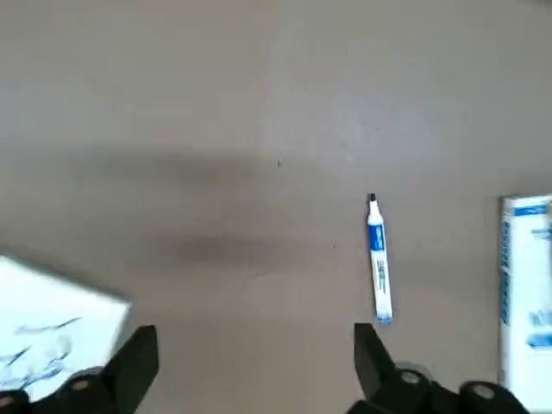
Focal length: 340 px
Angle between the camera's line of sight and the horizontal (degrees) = 81
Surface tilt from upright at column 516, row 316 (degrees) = 87
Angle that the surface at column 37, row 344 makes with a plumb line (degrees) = 88
